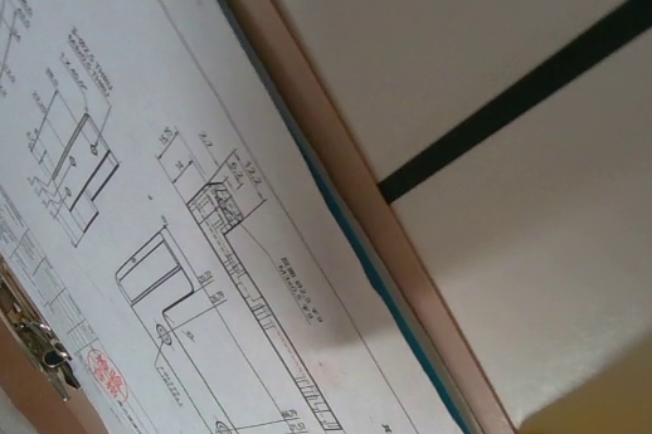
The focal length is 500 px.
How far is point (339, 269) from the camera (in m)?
0.10
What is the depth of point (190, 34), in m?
0.09
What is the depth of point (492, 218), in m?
0.07
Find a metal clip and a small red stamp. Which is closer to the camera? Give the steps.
Metal clip: at (48, 354), depth: about 22.9 cm
Small red stamp: at (107, 375), depth: about 20.3 cm
Depths: 20.3 < 22.9
Answer: small red stamp
